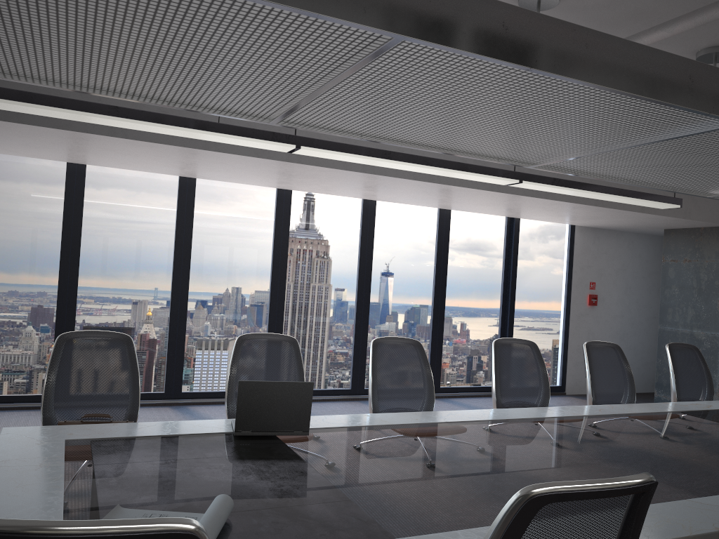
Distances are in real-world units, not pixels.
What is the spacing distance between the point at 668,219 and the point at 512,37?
668 centimetres

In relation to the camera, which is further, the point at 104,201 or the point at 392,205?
the point at 392,205

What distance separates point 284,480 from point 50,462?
93 cm

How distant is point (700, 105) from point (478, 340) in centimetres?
657

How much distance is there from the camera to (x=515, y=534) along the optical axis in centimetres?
131

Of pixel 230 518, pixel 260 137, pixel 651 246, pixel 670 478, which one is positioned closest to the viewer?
pixel 230 518

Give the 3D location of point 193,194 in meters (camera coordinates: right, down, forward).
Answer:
(-1.89, -0.86, 7.09)

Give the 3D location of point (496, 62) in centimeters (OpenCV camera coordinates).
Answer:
(45, -68, 206)

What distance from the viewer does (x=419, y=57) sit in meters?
2.11

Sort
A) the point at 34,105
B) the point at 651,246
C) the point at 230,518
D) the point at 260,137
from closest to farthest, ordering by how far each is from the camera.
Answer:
the point at 230,518 < the point at 34,105 < the point at 260,137 < the point at 651,246

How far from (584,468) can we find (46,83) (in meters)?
2.94

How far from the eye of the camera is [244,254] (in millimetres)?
7358

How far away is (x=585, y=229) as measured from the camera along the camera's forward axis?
31.1 ft

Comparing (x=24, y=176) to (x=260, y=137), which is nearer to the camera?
(x=260, y=137)

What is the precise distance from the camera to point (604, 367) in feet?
16.2

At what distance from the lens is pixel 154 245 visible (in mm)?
6927

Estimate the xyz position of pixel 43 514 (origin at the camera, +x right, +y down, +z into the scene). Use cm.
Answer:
(-99, 77, 196)

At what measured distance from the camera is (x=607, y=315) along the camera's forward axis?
31.8 ft

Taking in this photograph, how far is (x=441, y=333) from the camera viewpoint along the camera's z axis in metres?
8.52

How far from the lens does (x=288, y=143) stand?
14.5 feet

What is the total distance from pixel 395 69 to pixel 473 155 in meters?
1.46

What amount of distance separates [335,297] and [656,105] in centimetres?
567

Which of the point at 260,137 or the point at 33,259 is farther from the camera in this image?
the point at 33,259
